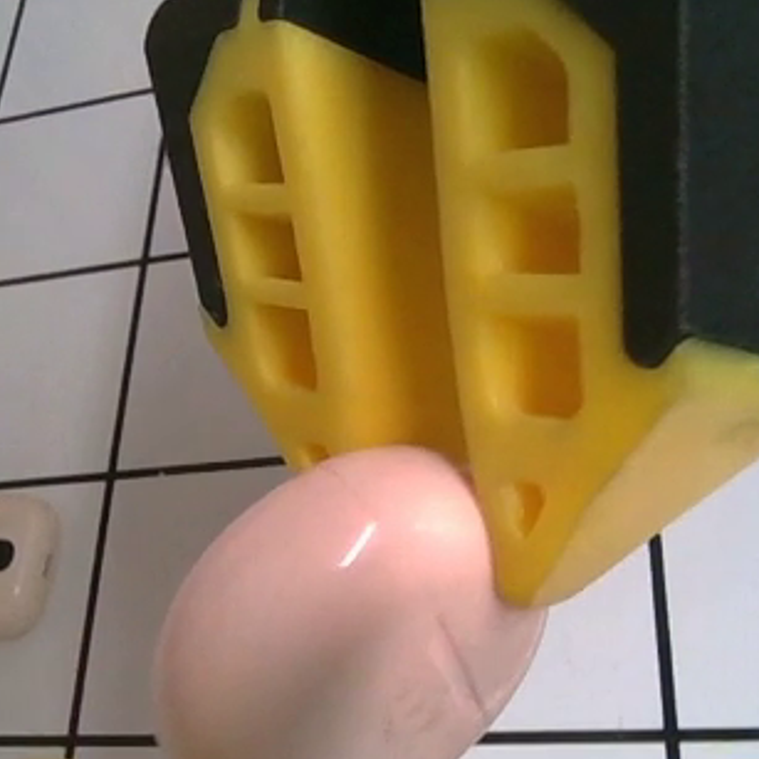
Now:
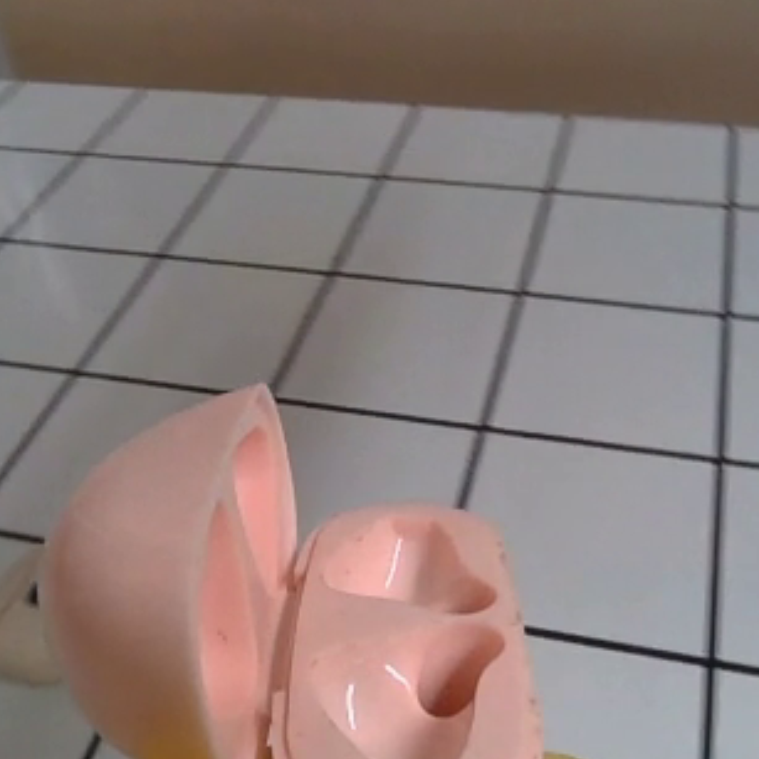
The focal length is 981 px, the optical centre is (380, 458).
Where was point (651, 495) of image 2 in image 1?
hidden
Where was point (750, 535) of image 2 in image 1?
hidden
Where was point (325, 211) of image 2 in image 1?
[145, 5]
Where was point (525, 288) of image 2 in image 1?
hidden
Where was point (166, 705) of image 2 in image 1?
on the gripper
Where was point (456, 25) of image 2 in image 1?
out of view
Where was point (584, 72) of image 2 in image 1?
out of view
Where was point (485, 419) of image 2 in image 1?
hidden
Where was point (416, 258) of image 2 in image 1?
hidden
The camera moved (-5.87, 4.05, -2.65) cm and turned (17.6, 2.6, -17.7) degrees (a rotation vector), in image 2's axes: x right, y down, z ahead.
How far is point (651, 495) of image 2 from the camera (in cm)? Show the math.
In image 1: hidden, so can't triangulate
Depth ~ 39.4 cm
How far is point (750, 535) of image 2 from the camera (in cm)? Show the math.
In image 1: hidden, so can't triangulate
Depth ~ 37.8 cm
